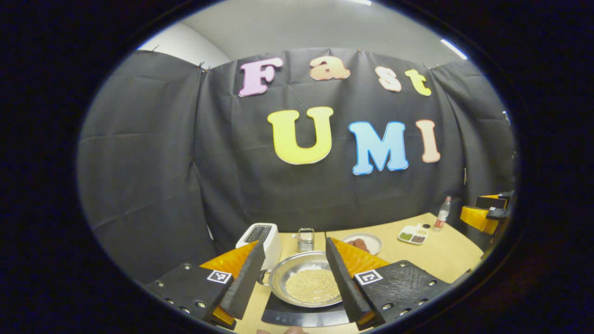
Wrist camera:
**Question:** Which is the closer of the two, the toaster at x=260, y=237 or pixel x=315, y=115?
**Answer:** the toaster at x=260, y=237

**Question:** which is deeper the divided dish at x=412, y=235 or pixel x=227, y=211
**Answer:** pixel x=227, y=211

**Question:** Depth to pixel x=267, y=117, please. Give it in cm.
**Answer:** 75.5cm

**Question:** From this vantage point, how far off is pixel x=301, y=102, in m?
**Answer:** 0.732m

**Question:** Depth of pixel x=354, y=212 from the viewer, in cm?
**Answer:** 78.5cm

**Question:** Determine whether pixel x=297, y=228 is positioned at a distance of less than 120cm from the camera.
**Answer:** yes

